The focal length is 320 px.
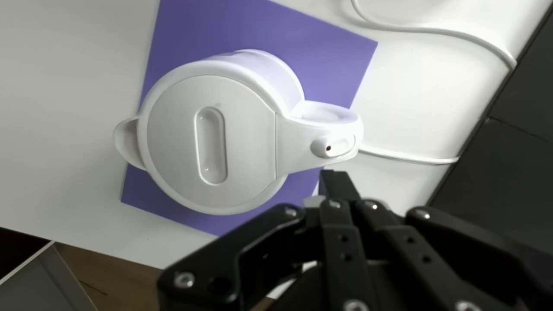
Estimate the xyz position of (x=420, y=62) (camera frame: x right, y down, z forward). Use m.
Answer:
(0.168, -0.112, 0.374)

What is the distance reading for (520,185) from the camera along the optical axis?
406 millimetres

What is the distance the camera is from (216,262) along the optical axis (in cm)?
9.2

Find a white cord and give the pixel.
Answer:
[408, 156]

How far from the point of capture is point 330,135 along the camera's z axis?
0.794 feet

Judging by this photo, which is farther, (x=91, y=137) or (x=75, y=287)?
(x=75, y=287)

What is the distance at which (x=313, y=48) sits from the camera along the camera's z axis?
38.0cm

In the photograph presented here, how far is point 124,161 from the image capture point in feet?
1.493

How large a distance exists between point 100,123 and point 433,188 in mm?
462

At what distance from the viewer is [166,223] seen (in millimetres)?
485

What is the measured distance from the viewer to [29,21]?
0.399m

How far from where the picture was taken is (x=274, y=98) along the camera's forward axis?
9.03 inches

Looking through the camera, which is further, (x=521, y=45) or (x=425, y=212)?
(x=521, y=45)

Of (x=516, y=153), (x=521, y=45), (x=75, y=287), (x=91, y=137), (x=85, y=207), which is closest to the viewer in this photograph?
(x=521, y=45)

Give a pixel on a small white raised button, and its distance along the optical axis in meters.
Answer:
(339, 147), 0.246 meters

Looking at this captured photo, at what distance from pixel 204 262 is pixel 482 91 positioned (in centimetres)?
40.6

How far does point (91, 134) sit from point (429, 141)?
0.456m

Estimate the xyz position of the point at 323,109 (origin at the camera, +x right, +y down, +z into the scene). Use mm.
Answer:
(45, -48, 314)

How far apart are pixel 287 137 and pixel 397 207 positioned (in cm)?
27.2
